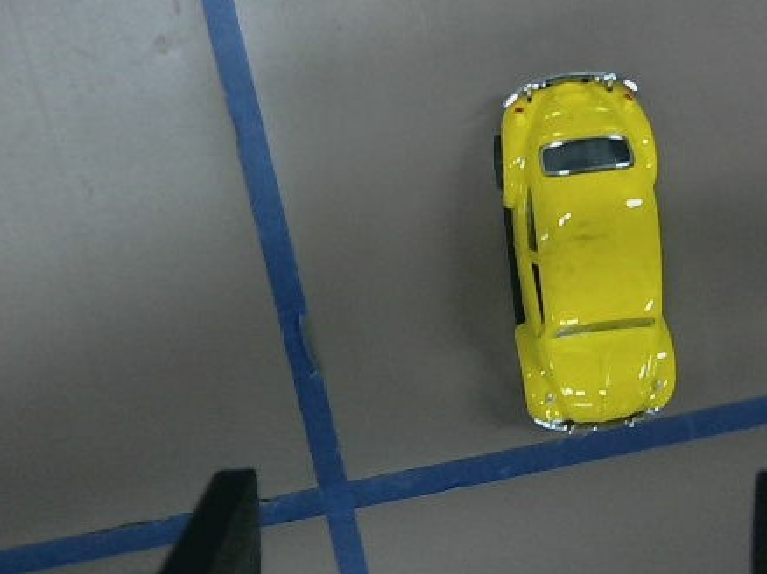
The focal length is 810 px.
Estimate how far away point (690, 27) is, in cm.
25.8
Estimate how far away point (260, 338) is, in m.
0.271
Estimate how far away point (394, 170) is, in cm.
26.4
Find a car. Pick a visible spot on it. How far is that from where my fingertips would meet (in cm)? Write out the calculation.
Where the fingertips would meet: pixel (498, 492), depth ~ 16.0 cm
Car: pixel (577, 144), depth ~ 23.4 cm
Ahead = object depth - fingertip depth = 23.4 - 16.0 = 7.4 cm
Right of the fingertips ~ 2.8 cm
Down from the fingertips ~ -7.4 cm
Distance = sqrt(ahead**2 + right**2 + down**2) = sqrt(7.4**2 + 2.8**2 + (-7.4)**2) = 10.8 cm
